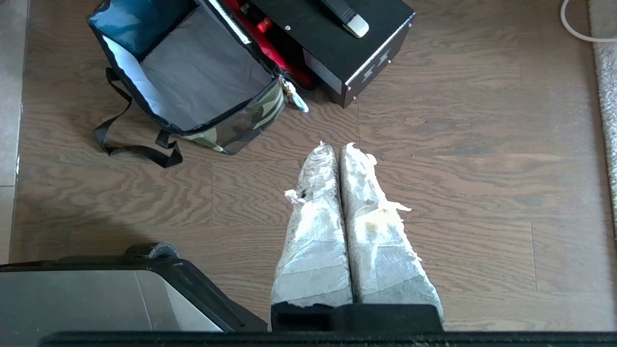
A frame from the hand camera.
The z-distance from the camera to the bag at column 203, row 73 is 64 cm.
The distance between the lens and the case at column 337, row 43 is 49 cm.
Between pixel column 272, row 87 and pixel column 471, row 302, the one more in the foreground is pixel column 272, row 87.
The z-distance from the camera to pixel column 256, row 270 is 61 cm.
Looking at pixel column 377, row 122 and pixel column 184, row 302, the one further back is pixel column 377, row 122.
